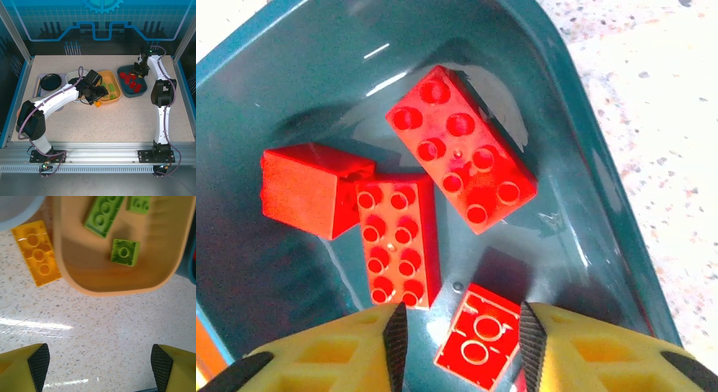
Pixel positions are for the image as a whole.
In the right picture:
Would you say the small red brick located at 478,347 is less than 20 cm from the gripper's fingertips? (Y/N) Y.
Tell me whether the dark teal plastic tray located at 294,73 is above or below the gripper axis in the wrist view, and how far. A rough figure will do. 6 cm up.
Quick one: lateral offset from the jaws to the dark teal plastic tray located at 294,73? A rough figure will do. 6 cm to the left.
